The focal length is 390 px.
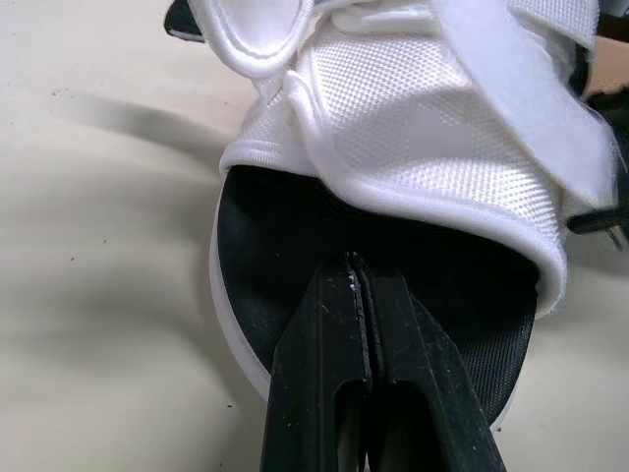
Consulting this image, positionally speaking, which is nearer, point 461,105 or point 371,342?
point 371,342

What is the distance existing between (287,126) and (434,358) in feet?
0.212

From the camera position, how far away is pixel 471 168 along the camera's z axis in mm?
83

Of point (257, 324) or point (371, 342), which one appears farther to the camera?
point (257, 324)

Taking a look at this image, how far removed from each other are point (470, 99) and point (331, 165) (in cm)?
3.5

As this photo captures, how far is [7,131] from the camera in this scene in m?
0.143

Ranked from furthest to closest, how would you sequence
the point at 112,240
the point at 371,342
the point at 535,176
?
1. the point at 112,240
2. the point at 535,176
3. the point at 371,342

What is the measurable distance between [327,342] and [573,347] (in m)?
0.089

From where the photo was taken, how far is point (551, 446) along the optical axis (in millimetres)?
94

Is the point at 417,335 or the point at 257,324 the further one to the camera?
the point at 257,324

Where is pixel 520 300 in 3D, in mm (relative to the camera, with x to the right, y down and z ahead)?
(50, 16, 95)

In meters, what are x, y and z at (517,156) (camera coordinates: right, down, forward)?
(0.044, -0.018, 0.085)

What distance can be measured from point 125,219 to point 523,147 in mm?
115

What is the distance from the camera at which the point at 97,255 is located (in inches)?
4.47

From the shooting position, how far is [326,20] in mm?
103

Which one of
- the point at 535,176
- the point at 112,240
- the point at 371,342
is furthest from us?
the point at 112,240

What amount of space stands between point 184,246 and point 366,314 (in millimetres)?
72

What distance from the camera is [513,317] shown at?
9.4 cm

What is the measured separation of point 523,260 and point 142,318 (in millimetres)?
98

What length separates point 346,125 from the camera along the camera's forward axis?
0.087 metres

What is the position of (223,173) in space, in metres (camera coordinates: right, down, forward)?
(-0.029, -0.019, 0.120)

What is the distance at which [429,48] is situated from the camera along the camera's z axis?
0.092m

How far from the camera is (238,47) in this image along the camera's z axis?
0.296 feet
